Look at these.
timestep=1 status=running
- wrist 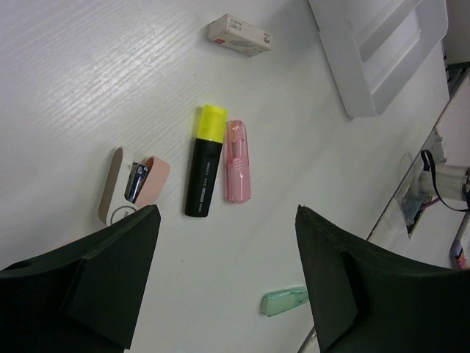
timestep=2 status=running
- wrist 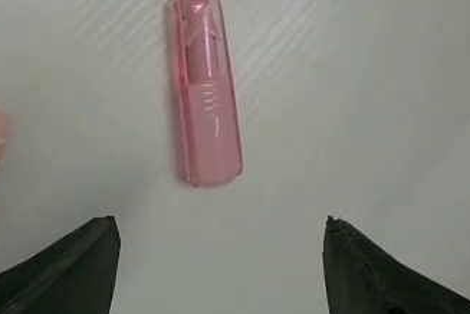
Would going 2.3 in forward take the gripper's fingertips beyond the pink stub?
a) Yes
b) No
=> b)
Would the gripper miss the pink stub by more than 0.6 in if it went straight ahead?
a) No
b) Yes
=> b)
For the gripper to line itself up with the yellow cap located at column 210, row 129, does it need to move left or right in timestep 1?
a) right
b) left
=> b)
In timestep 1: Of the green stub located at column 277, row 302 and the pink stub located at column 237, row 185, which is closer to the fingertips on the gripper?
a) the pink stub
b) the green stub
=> a)
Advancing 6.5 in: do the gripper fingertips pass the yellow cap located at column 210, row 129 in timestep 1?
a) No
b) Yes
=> b)
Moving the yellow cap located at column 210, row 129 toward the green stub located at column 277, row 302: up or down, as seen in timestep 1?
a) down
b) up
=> a)
